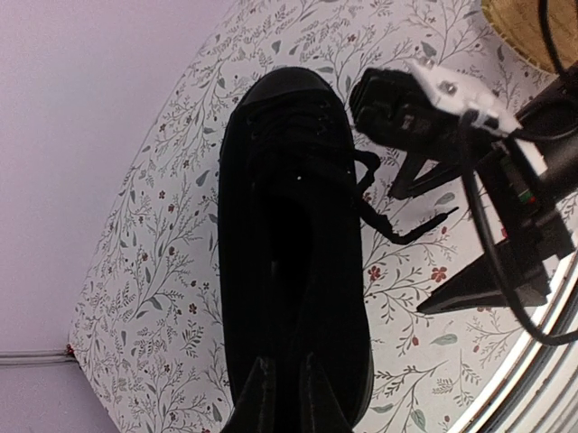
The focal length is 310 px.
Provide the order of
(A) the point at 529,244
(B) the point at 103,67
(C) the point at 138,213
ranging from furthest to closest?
(C) the point at 138,213
(B) the point at 103,67
(A) the point at 529,244

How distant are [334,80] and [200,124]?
246 millimetres

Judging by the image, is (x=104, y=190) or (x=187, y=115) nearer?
(x=187, y=115)

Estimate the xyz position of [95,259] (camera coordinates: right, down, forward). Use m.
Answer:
(-0.434, 0.107, 0.603)

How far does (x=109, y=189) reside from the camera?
0.585m

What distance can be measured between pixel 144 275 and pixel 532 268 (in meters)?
0.552

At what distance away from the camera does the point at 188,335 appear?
43.9 cm

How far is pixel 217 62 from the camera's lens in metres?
0.536

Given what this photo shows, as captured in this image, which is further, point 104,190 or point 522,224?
point 104,190

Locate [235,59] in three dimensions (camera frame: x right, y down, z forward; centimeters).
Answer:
(-9.4, -27.9, 51.3)

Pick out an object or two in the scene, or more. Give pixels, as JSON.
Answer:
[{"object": "black shoe", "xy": [289, 207]}]

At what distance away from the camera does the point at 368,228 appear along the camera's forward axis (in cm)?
35.1

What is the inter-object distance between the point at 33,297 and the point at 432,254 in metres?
0.777

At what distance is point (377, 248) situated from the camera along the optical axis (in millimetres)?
340

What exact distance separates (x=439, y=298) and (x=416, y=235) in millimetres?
179

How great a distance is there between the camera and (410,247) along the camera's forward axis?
323mm

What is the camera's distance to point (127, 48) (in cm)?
46.6

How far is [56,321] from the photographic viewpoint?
1.934ft
